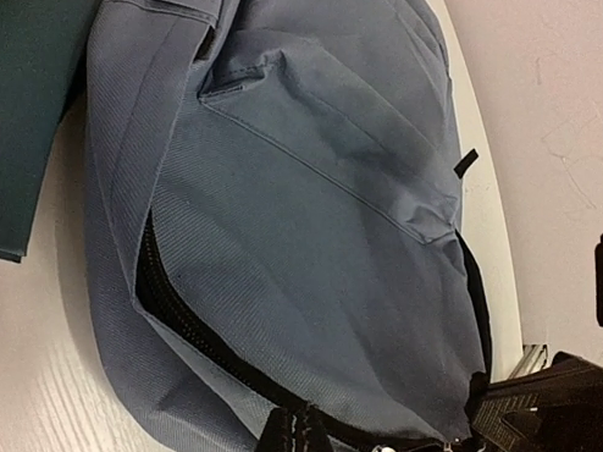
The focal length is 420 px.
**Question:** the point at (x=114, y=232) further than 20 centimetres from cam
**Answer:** No

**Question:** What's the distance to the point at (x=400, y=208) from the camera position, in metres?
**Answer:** The point at (x=400, y=208) sits 0.302 metres from the camera.

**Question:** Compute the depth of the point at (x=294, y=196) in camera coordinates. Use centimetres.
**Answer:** The camera sees the point at (x=294, y=196) at a depth of 24.3 centimetres.

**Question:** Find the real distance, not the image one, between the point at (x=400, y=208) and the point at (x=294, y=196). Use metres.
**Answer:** The actual distance between the point at (x=400, y=208) and the point at (x=294, y=196) is close to 0.098 metres.

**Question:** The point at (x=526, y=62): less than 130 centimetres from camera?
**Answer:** Yes

